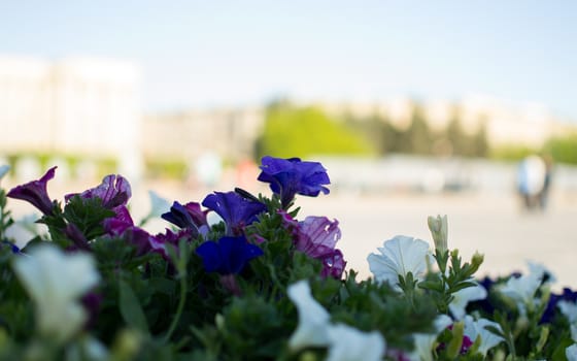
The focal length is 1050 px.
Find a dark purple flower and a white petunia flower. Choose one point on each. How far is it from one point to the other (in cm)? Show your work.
Dark purple flower: at (294, 177), depth: about 86.4 cm
White petunia flower: at (57, 288), depth: about 83.9 cm
Offset across the image: about 21.0 cm
Depth offset = 86.4 - 83.9 = 2.5 cm
Distance = sqrt(offset across the image^2 + depth offset^2) = sqrt(21.0^2 + 2.5^2) = 21.1 cm
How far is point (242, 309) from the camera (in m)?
0.848
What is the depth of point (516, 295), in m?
0.884
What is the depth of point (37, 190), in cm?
86.3
